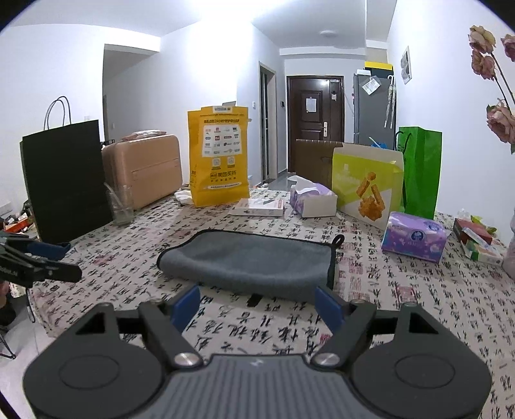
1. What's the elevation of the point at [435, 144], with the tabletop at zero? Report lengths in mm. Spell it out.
Two hundred twenty-eight millimetres
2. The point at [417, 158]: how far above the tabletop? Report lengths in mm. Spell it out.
One hundred eighty-three millimetres
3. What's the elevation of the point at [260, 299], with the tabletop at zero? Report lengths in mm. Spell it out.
Zero millimetres
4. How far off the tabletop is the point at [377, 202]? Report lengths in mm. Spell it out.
Sixty-one millimetres
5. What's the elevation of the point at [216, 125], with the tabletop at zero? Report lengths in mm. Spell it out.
Two hundred forty-one millimetres
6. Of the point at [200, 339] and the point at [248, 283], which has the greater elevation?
The point at [248, 283]
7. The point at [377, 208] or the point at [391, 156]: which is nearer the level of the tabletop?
The point at [377, 208]
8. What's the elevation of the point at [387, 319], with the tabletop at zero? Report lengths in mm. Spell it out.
One hundred seventy millimetres
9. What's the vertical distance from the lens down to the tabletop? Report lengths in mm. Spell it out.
Two hundred thirty-seven millimetres
